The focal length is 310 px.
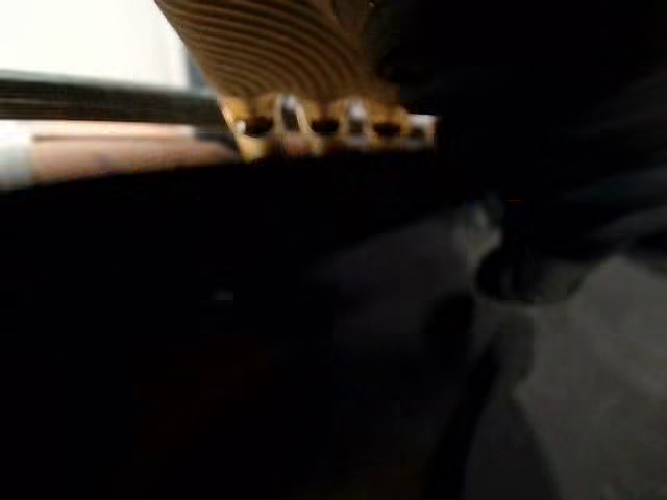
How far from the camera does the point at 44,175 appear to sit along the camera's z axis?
113 millimetres

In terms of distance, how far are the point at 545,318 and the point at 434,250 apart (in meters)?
0.04

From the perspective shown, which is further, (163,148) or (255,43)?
(163,148)

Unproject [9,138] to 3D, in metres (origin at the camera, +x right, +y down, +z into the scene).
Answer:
(-0.121, -0.043, 0.112)

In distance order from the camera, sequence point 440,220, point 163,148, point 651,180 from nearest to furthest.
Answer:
point 651,180
point 440,220
point 163,148

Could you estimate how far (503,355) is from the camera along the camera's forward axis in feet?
0.32

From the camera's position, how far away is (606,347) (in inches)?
3.94

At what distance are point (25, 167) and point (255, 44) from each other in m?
0.10

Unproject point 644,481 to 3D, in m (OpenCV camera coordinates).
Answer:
(0.077, 0.058, 0.080)

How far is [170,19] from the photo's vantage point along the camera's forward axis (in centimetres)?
7.1

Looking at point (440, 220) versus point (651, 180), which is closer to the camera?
point (651, 180)

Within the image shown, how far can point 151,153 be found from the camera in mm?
145

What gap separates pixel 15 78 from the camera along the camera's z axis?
109 millimetres

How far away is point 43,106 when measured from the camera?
0.12m

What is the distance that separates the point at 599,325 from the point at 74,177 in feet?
0.56

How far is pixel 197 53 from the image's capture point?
78mm

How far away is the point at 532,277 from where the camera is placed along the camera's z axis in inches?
3.10

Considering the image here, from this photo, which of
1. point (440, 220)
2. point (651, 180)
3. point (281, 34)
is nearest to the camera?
point (651, 180)

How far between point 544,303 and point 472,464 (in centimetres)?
4.9

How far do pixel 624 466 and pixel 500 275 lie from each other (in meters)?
0.06

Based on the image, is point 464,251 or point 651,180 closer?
point 651,180

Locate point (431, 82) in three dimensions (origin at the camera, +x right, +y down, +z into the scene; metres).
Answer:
(0.017, -0.034, 0.061)

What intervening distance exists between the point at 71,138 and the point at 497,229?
0.16 m
